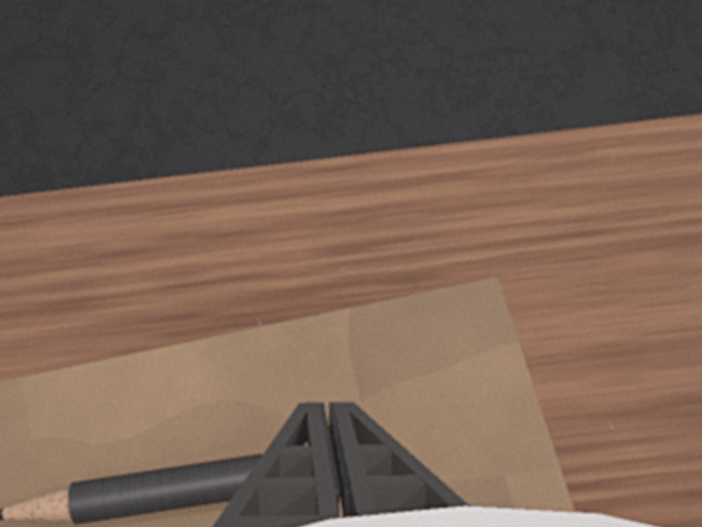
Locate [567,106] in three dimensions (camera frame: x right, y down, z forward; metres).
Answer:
(0.346, -0.251, 1.214)

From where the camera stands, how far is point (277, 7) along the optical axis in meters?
1.278

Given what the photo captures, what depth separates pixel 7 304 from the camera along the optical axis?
0.900 ft

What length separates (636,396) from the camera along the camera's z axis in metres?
0.270

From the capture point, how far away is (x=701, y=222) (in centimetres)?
29.8

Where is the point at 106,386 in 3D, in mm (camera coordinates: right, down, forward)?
(-93, 47, 263)

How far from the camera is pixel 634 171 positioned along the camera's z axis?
0.306 metres

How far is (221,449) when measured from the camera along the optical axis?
0.838ft

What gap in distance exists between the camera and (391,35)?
126.0 centimetres

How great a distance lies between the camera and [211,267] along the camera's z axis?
283 mm
